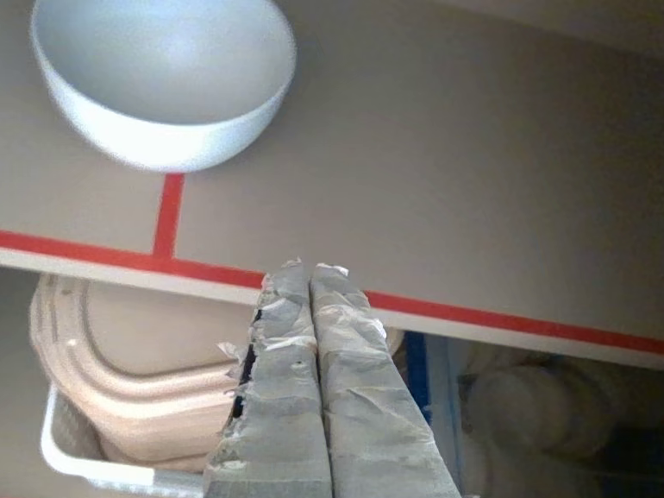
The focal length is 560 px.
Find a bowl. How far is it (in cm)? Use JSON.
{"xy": [170, 70], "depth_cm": 29.5}
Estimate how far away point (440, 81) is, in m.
0.36
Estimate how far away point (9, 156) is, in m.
0.27
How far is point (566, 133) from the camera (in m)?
0.37
